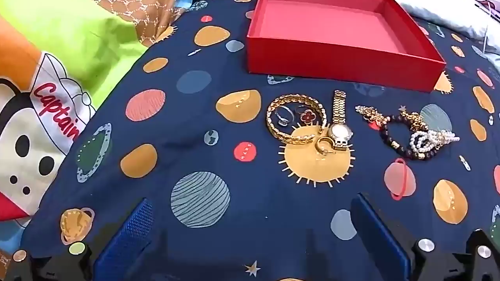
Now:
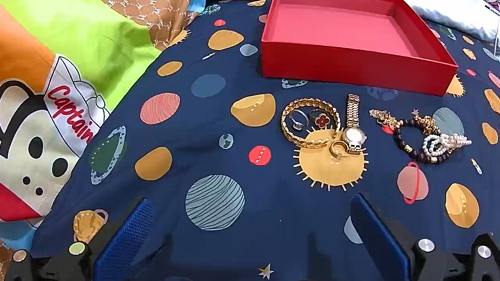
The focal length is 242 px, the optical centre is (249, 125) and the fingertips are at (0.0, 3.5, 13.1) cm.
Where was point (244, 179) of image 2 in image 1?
[230, 175]
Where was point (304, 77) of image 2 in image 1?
[291, 73]
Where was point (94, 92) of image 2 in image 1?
[80, 89]
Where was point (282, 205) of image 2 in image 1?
[268, 201]
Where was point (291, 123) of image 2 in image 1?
[276, 119]
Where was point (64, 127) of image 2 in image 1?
[50, 125]
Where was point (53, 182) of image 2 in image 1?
[40, 180]
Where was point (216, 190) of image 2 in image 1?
[201, 187]
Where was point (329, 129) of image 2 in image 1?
[315, 126]
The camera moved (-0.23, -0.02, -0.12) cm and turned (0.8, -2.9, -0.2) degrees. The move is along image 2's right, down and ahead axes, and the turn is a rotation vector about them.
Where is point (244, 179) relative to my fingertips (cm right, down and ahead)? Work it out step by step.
Match in image 1: (230, 175)
Lens distortion: small
Corrected for the turn = (230, 175) rotated by (-0.8, 2.9, 0.2) degrees = (242, 178)
Parallax in x = 242 − 244 = -2 px, too small to triangulate
Depth ≈ 20.0 cm
Right of the camera = (x − centre x) × depth ÷ focal length = (244 − 249) × 20.0 ÷ 242 = -0.4 cm
Down from the camera = (y − centre y) × depth ÷ focal length = (179 − 125) × 20.0 ÷ 242 = 4.5 cm
Offset = (right, down, depth) − fingertips = (-0.4, 4.5, 20.0) − (0.0, 3.5, 13.1) = (-0.4, 1.0, 6.9) cm
Would closing now pinch that exact spot? no
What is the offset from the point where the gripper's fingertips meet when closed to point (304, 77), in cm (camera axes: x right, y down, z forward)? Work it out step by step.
Match in image 1: (291, 73)
Lens distortion: small
Corrected for the turn = (291, 73) rotated by (-0.8, 2.9, 0.2) degrees = (304, 76)
Parallax in y = 76 − 77 = -1 px, too small to triangulate
Depth ≈ 26.9 cm
Right of the camera ≈ 6.3 cm
Down from the camera ≈ -5.6 cm
Offset = (right, down, depth) − fingertips = (6.3, -5.6, 26.9) − (0.0, 3.5, 13.1) = (6.3, -9.1, 13.8) cm
Would closing now pinch that exact spot? no
